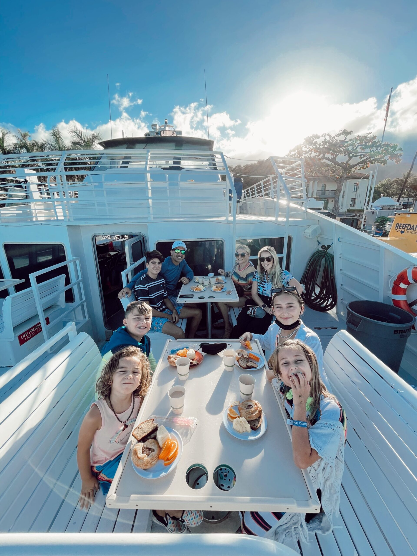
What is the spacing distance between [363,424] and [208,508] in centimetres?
140

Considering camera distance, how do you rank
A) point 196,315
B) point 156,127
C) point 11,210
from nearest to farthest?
point 196,315 < point 11,210 < point 156,127

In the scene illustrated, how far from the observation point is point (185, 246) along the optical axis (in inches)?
163

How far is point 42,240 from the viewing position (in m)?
4.85

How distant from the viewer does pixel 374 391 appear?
70.1 inches

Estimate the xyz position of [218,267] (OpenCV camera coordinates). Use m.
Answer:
(0.22, -0.23, 5.20)

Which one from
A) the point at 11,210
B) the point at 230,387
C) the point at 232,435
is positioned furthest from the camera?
the point at 11,210

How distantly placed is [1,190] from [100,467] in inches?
870

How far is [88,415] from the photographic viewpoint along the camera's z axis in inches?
57.4

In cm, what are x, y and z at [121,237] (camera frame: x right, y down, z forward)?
(-403, -188, 1078)

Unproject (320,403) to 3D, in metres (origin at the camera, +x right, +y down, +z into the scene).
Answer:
(0.65, 0.73, 1.35)

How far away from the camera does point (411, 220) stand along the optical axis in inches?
317

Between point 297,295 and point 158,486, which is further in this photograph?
point 297,295

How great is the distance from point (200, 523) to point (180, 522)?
0.52ft

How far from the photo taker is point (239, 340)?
8.25ft

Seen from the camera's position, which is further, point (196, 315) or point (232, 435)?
point (196, 315)

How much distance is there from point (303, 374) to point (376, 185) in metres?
55.0

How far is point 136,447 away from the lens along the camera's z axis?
4.38 feet

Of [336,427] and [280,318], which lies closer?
[336,427]

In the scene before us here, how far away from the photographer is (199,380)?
77.4 inches

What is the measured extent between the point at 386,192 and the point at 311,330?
54.3 meters

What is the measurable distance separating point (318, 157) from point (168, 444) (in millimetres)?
30330

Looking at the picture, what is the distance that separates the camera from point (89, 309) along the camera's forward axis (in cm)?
501
